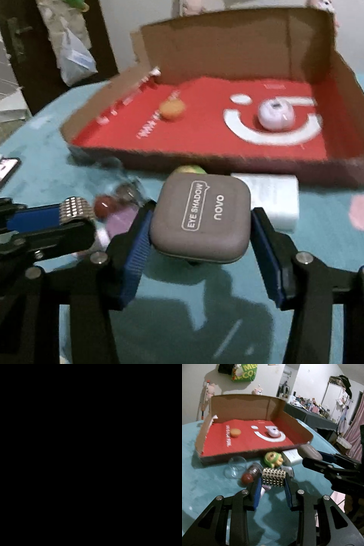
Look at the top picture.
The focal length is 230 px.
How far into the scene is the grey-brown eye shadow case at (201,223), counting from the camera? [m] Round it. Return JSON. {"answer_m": 0.10}
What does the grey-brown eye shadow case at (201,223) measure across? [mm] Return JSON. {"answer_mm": 45}
